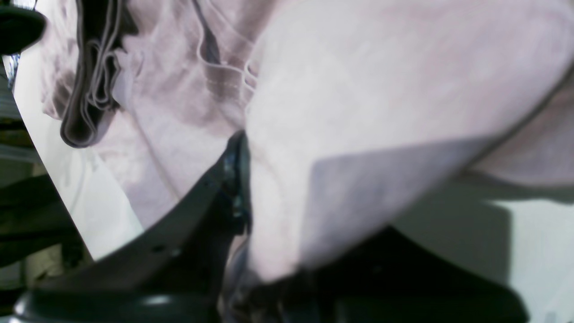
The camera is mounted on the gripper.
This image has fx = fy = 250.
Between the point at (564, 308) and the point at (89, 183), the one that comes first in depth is the point at (564, 308).
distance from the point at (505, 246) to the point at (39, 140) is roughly 0.53 m
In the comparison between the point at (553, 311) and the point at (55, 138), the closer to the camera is the point at (553, 311).
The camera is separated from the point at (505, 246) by 0.07 m.
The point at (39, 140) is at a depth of 0.36 m.
